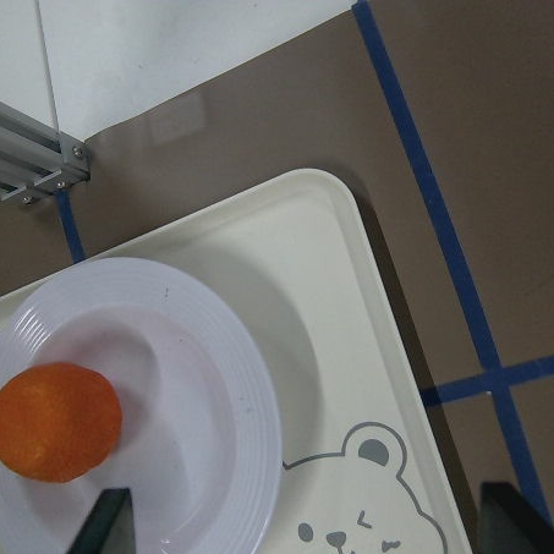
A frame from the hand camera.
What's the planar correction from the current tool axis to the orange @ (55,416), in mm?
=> left 127 millimeters; down 29 millimeters
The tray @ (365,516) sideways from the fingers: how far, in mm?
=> right 46 millimeters
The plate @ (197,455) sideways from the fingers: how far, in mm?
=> left 52 millimeters
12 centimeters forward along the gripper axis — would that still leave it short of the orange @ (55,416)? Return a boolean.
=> true
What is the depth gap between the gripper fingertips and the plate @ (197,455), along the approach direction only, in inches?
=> 7.6 inches
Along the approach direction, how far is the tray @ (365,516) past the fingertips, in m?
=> 0.149 meters
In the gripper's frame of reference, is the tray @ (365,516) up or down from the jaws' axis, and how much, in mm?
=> down 84 millimeters
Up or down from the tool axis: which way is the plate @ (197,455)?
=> down
